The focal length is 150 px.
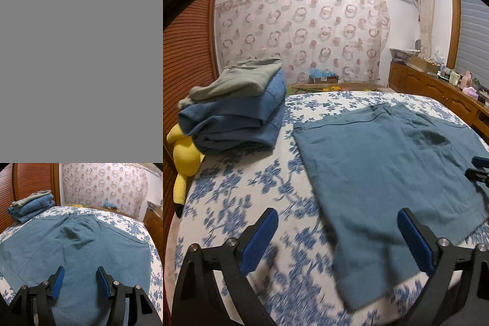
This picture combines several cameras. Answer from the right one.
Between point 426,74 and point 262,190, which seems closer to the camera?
point 262,190

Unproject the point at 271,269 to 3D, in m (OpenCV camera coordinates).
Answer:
(-0.051, 0.094, 0.109)

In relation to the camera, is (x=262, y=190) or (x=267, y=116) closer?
(x=262, y=190)

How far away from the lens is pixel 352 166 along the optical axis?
19.1 cm

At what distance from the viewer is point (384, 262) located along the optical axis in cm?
10.5

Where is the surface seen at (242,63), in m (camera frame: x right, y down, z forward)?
(-0.203, -0.239, 0.274)

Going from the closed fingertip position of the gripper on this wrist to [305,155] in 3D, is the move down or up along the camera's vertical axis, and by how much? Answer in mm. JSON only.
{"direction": "up", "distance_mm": 50}

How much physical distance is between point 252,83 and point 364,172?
177mm

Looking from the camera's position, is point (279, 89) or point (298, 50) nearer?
point (279, 89)

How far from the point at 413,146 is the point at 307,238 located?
208mm

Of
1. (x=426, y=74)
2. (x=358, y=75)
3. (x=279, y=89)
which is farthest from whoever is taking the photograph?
(x=358, y=75)

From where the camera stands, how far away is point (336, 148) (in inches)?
8.48

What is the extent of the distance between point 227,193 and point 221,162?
7.3cm

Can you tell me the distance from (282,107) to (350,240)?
0.274m

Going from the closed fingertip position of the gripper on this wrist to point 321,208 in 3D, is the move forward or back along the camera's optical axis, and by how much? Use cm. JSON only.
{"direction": "forward", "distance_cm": 2.9}

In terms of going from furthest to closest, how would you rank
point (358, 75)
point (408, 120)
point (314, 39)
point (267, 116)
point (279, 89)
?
point (358, 75), point (314, 39), point (408, 120), point (279, 89), point (267, 116)

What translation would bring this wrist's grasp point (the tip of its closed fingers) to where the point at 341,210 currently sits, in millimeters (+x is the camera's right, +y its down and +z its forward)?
(6, 5, 15)

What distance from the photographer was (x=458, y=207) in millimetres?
139

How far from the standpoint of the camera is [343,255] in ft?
0.360

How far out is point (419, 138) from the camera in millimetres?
231

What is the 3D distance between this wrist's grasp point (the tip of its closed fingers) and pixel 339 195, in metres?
0.029

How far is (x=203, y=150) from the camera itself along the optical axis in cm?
19.5

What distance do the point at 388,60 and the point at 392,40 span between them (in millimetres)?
334

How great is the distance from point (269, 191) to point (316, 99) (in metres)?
0.272

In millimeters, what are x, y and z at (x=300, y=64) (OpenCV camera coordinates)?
(-332, -1226, 1642)

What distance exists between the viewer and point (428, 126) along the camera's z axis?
10.69 inches

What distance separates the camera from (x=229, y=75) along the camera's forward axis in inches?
8.85
